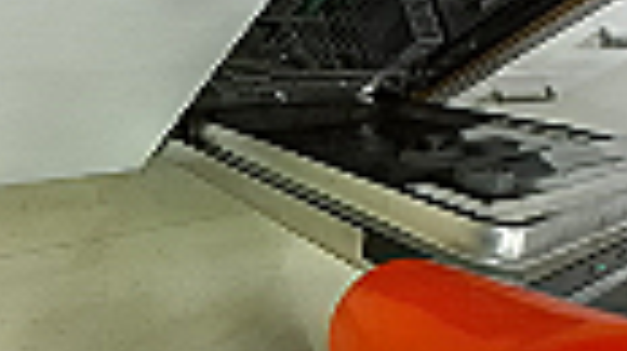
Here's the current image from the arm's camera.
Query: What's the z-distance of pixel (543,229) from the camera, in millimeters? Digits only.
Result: 385
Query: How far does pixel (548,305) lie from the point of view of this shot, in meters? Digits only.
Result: 0.113
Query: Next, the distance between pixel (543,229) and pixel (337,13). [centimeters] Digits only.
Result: 84.8
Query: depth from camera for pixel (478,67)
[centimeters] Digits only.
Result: 99.6
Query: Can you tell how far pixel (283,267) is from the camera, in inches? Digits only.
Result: 44.2
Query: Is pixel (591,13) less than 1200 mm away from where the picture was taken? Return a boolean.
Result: true
